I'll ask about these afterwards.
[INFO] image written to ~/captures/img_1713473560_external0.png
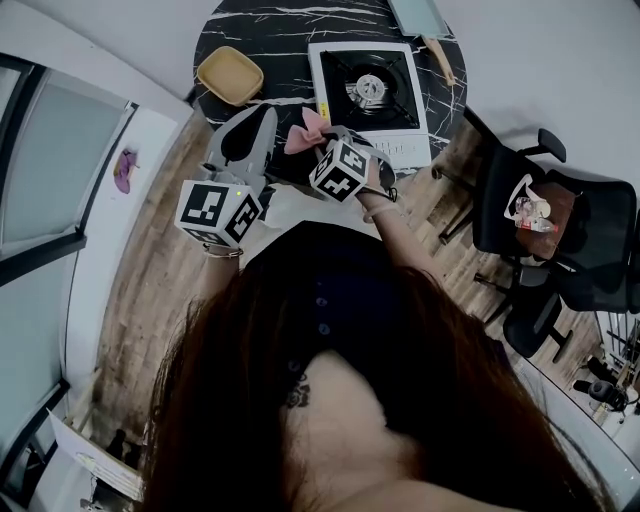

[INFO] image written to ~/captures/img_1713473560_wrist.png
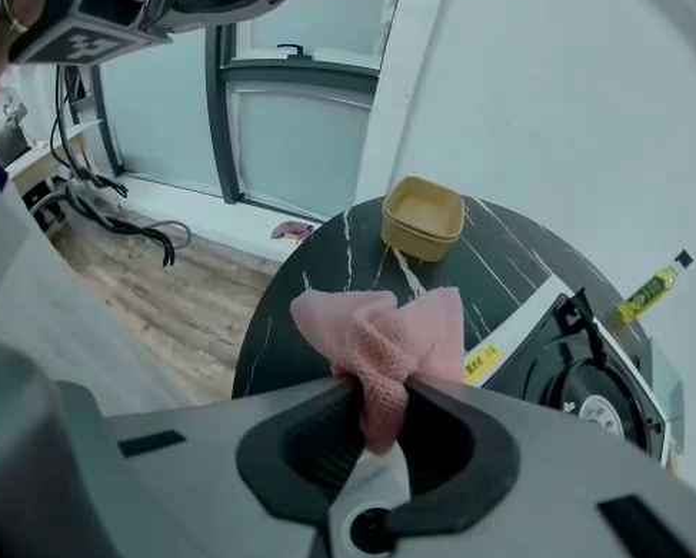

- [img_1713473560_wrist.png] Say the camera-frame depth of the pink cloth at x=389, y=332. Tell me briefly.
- About 9.6 cm.
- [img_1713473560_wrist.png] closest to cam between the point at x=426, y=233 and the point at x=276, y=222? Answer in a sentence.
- The point at x=426, y=233 is nearer.
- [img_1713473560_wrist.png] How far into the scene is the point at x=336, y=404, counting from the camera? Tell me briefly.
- Somewhere near 7.8 cm.
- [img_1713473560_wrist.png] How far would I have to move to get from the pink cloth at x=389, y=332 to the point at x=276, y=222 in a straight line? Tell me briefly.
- Estimated: 132.3 cm.
